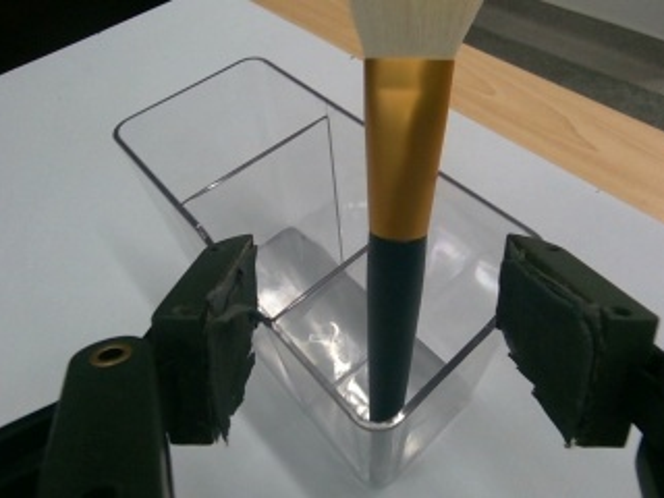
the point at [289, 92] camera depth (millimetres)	164
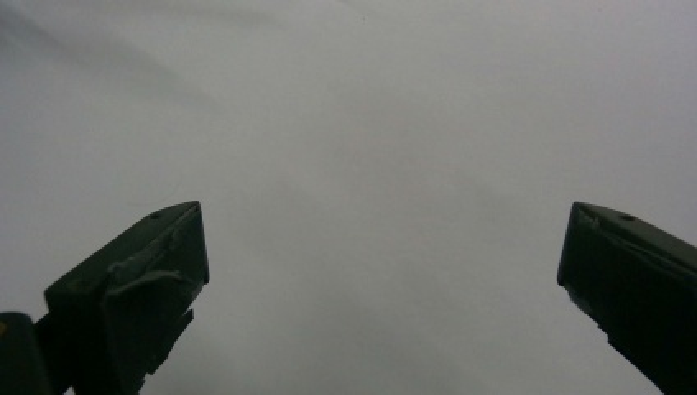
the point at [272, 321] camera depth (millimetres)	170
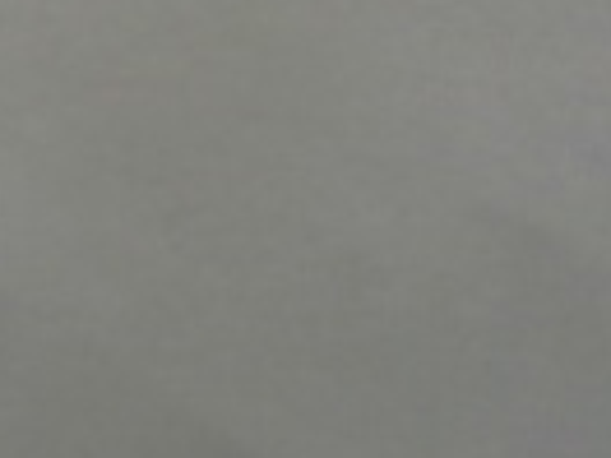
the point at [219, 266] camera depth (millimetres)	157
